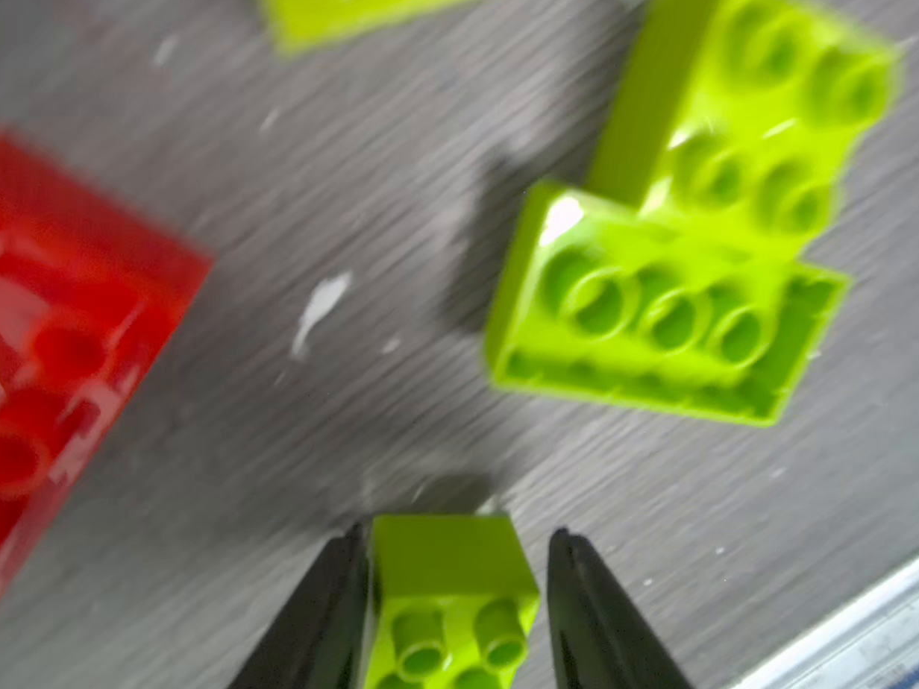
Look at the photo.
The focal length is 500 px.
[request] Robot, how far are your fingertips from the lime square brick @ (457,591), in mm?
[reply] 6 millimetres
